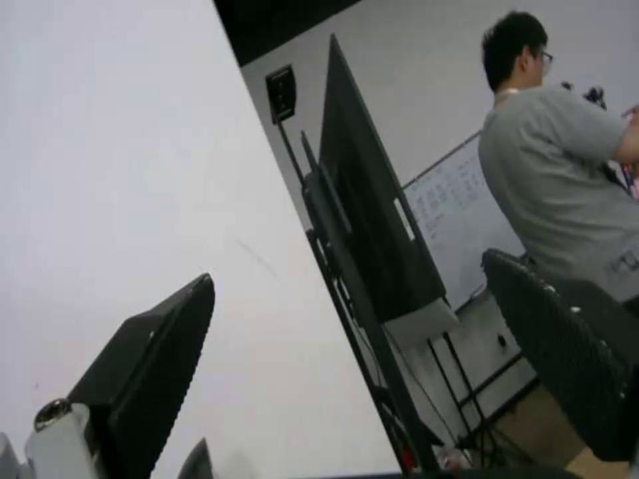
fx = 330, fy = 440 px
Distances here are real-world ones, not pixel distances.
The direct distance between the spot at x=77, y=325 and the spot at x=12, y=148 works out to 370 millimeters.
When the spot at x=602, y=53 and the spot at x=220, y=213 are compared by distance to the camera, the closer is the spot at x=220, y=213.
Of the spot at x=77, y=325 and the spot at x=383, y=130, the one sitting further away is the spot at x=383, y=130.
